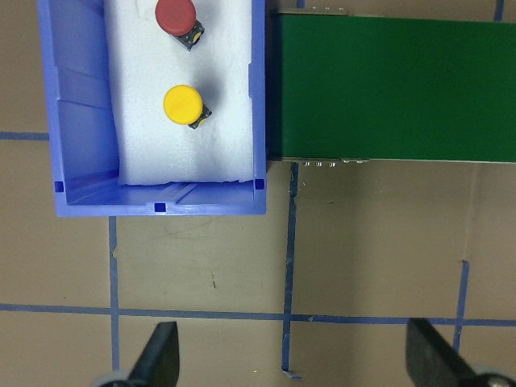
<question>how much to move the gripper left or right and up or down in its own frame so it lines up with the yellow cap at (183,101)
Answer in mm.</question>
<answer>Move the gripper 90 mm to the left and 125 mm up.</answer>
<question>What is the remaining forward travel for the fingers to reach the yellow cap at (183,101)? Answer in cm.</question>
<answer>22.3 cm in the pointing direction.</answer>
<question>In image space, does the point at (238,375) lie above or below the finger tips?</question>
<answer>In the camera image, the point at (238,375) is below the finger tips.</answer>
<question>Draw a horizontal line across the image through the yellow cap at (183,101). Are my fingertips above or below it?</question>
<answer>The fingertips appear below the yellow cap at (183,101) in the image.</answer>
